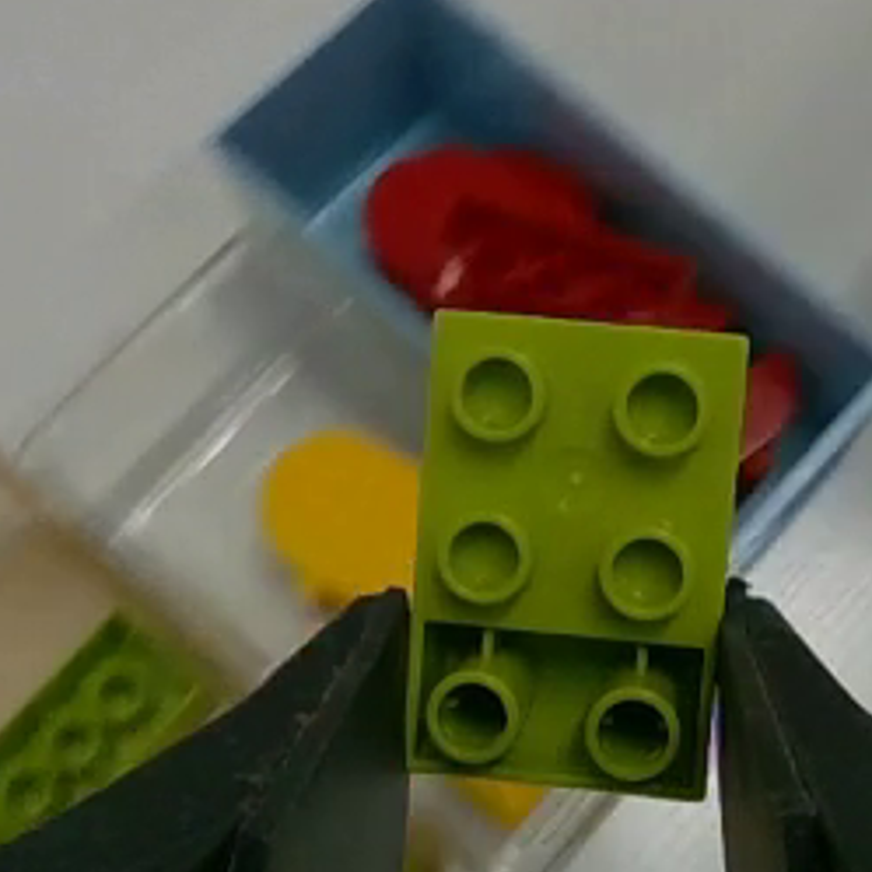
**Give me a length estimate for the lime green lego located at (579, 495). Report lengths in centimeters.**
Roughly 4.5 centimetres

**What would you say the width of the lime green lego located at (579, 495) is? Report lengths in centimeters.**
Roughly 2.9 centimetres

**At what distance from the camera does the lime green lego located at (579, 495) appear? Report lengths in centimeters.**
Roughly 13.1 centimetres

